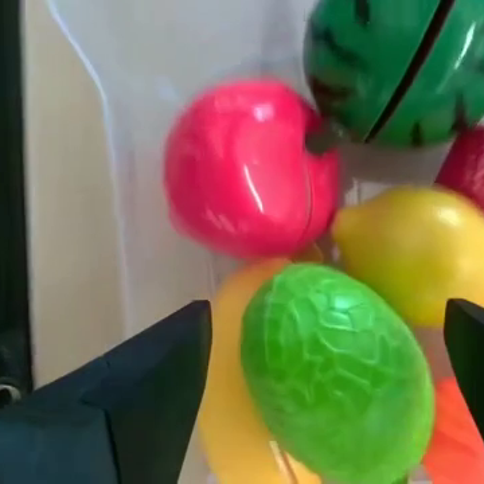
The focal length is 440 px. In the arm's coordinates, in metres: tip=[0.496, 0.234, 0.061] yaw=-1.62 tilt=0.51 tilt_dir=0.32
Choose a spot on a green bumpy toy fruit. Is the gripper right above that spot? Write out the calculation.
Green bumpy toy fruit: pixel (335, 370)
Going straight down, the gripper lands at: (330, 317)
Offset right in the image ~ 0.002 m
Offset up in the image ~ -0.013 m
Image right, in the arm's axes = (cos(yaw), sin(yaw)) = (cos(-1.62), sin(-1.62)) = (-0.049, -0.999)
Image up, in the arm's axes = (-sin(yaw), cos(yaw)) = (0.999, -0.049)
Move = offset right * image right + offset up * image up = 0.002 * (-0.049, -0.999) + (-0.013) * (0.999, -0.049) = (-0.013, -0.001) m
Goal = tip + move = (0.496, 0.234) + (-0.013, -0.001) = (0.483, 0.233) m
Distance to move = sqrt((-0.013)**2 + (-0.001)**2) = 0.013 m
Lined up (within 0.02 m)? 0.013 < 0.02, so yes
